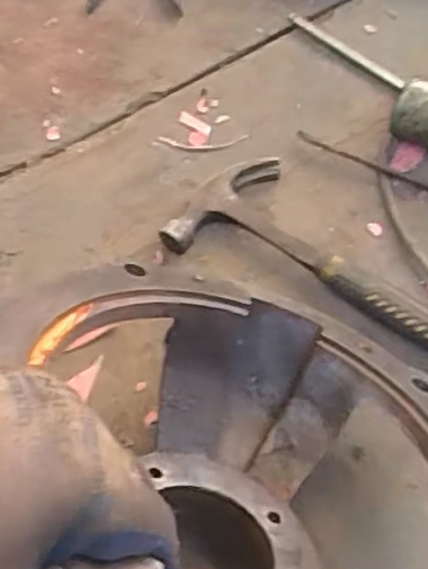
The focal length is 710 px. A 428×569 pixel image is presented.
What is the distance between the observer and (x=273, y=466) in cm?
53.2

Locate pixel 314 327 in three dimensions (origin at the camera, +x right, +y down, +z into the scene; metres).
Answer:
(0.079, 0.034, 0.549)

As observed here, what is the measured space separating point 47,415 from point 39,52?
0.688 metres

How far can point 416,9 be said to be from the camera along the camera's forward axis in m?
0.824

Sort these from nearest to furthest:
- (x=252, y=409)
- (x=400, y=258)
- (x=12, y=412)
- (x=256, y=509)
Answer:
(x=12, y=412)
(x=256, y=509)
(x=252, y=409)
(x=400, y=258)

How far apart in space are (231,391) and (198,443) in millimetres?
48

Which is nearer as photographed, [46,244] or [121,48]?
[46,244]

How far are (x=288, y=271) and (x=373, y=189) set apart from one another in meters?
0.128

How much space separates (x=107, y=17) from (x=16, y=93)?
0.491ft

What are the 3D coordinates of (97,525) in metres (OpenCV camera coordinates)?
(-0.044, 0.092, 0.269)

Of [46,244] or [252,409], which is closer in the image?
[252,409]

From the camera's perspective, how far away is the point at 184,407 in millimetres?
534

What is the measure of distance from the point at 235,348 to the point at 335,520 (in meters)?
0.159

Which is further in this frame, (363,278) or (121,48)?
(121,48)

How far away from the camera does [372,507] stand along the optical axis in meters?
0.543

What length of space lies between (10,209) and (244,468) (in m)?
0.372

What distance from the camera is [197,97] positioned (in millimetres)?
783

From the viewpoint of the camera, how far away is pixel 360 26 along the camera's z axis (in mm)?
831

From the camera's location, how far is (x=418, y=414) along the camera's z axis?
18.98 inches

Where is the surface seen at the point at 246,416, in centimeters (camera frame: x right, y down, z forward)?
(2.6, 10.6, 56.1)

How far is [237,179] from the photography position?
0.707 meters

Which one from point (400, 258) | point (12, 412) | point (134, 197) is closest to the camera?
point (12, 412)

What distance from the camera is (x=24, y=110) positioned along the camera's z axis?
80.5 cm
